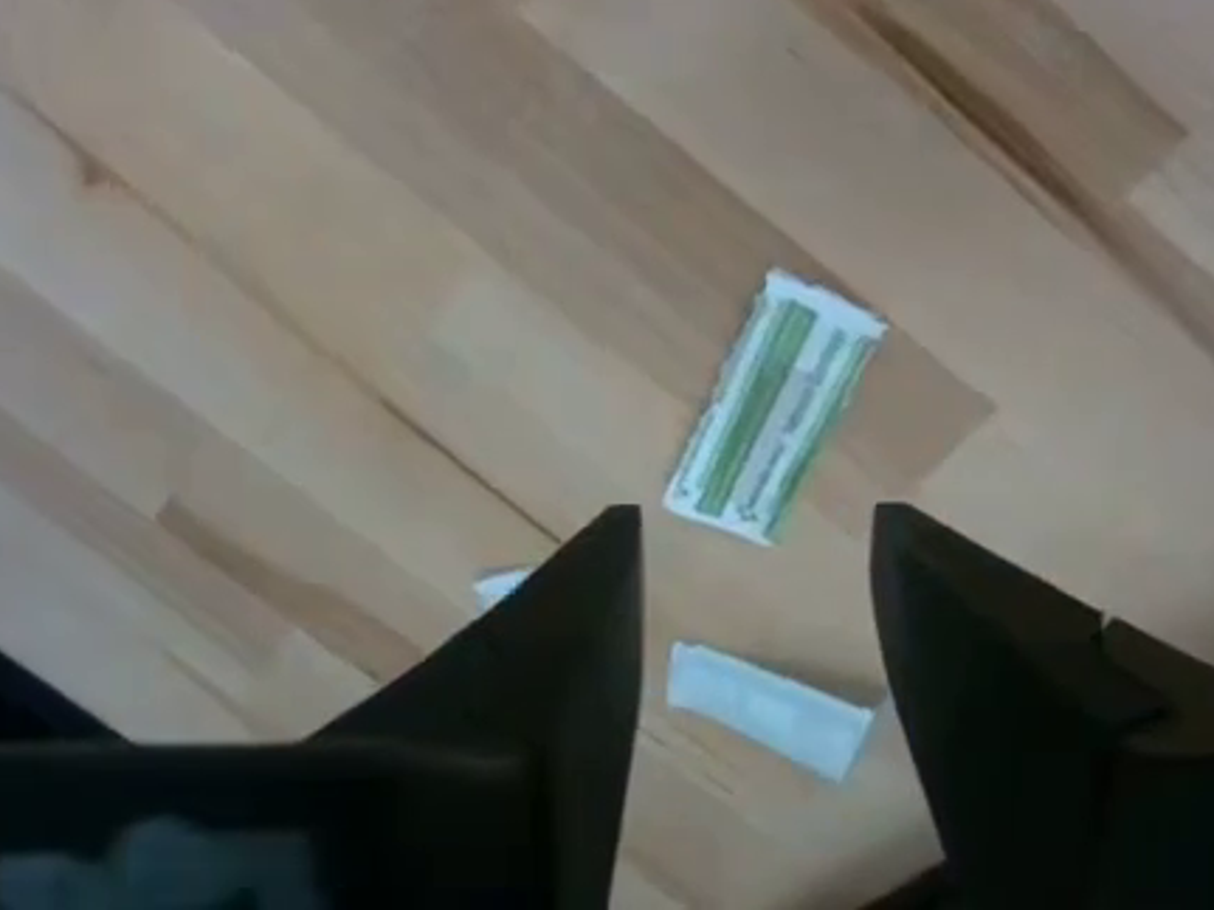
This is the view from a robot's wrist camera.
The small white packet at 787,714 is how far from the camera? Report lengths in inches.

Approximately 8.8 inches

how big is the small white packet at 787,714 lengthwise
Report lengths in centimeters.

Approximately 5.0 centimeters

